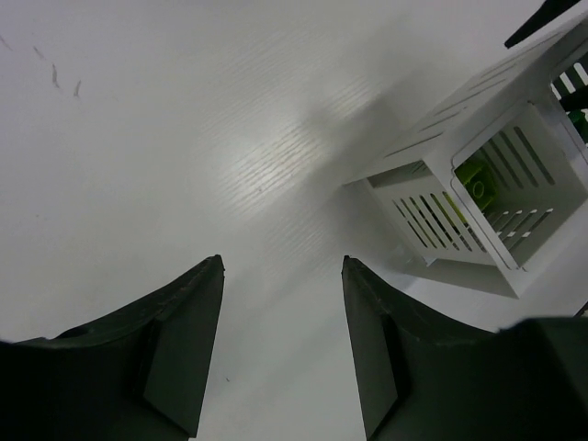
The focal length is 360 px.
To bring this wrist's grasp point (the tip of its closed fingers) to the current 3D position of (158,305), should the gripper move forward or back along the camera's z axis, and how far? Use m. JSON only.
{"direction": "back", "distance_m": 0.055}

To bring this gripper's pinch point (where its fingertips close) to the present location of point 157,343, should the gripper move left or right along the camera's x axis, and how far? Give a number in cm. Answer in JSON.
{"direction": "left", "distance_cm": 2.5}

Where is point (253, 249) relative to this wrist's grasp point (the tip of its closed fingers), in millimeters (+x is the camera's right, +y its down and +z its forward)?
(-31, 6, 157)

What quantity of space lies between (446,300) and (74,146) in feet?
1.162

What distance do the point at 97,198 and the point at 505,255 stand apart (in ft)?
0.952

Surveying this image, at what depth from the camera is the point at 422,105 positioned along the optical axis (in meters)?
0.350

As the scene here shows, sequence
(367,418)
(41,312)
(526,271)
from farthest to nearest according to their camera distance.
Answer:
(41,312)
(526,271)
(367,418)

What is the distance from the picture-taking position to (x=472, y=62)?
366 millimetres

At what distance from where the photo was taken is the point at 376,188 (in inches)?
12.21

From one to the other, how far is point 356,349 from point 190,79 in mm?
262

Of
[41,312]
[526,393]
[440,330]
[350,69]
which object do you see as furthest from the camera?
[350,69]

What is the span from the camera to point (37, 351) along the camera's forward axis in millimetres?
45

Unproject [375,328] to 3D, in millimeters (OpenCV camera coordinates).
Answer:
(20, 27, 90)

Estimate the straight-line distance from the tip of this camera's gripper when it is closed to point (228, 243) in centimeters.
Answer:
16.1

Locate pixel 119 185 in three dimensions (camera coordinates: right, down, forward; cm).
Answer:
(-14.0, -2.8, 28.2)

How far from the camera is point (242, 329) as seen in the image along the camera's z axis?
303 mm

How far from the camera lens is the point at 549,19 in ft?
0.719

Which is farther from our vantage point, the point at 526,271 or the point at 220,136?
the point at 220,136

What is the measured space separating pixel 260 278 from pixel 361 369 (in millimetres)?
205

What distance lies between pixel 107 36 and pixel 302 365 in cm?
31.5

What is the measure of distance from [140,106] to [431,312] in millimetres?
279

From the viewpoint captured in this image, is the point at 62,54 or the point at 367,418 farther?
the point at 62,54

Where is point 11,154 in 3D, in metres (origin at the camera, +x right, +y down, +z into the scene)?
(-0.212, -0.049, 0.264)

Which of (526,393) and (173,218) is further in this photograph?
(173,218)

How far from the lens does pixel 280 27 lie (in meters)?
0.316

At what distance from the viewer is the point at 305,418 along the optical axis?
12.43 inches

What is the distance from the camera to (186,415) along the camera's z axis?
0.102 metres
